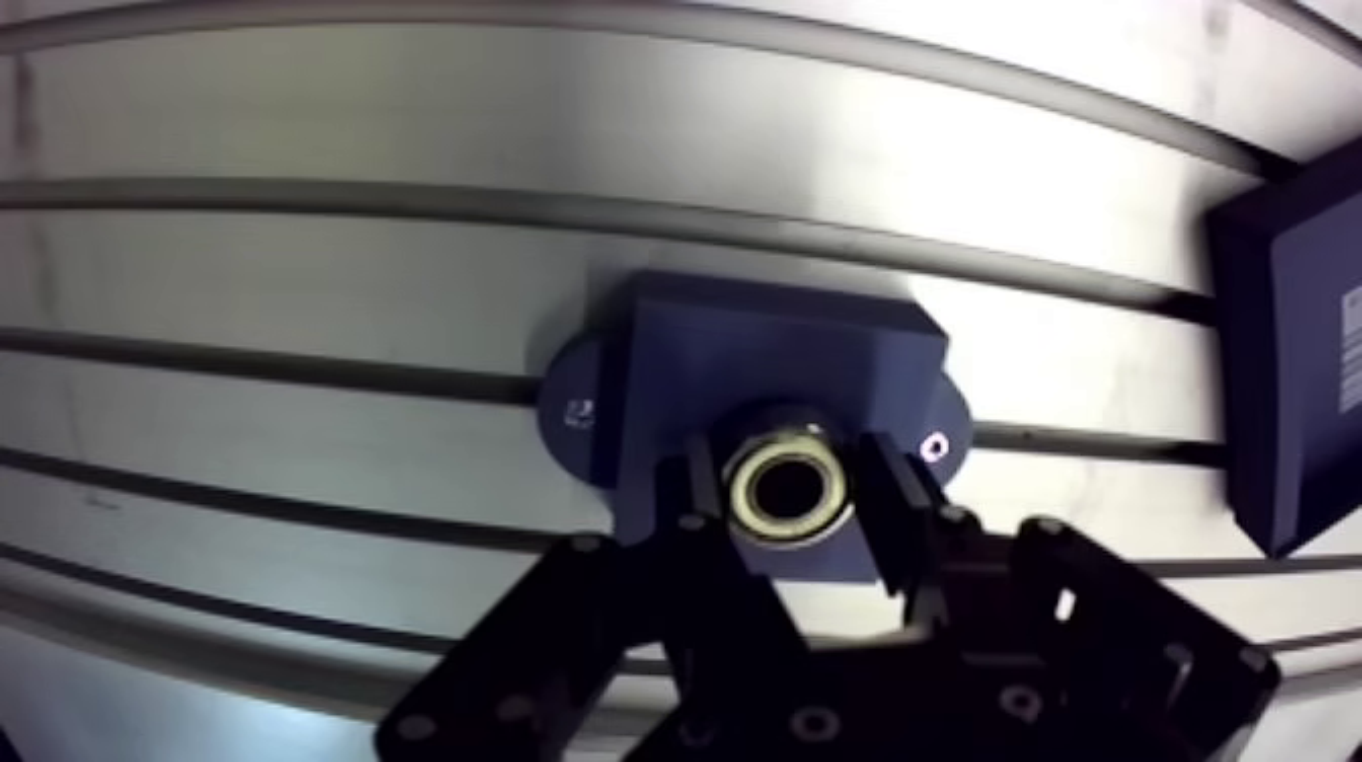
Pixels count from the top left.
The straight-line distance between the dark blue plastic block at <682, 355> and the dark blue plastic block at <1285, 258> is 6.6 inches.
